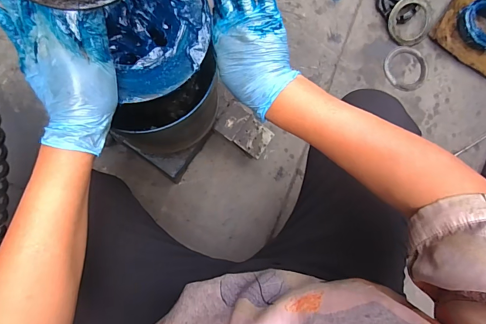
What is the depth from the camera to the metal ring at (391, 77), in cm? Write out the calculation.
Edge pixels: (405, 46), (406, 91)
Actual size across the line of sight ≈ 12.2 cm
Apparent size = √((406 - 405)² + (91 - 46)²) = 45 px
Focal length ≈ 330 px
Depth = focal length · actual size / apparent size = 330 · 12.2 / 45 = 89.5 cm
